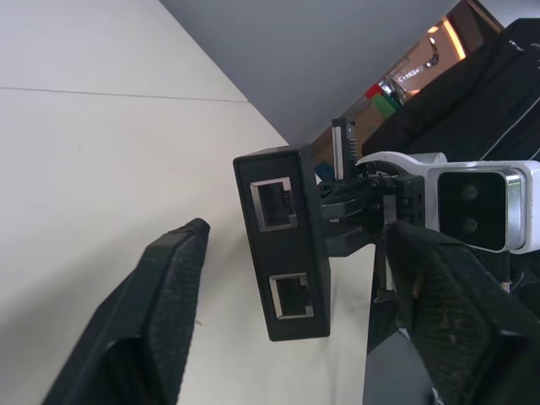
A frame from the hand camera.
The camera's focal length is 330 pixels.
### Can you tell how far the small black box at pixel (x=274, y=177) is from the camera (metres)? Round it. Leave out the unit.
0.11

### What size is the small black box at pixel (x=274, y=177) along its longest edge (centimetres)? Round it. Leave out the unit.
7

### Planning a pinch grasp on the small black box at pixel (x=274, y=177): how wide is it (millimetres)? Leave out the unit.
24

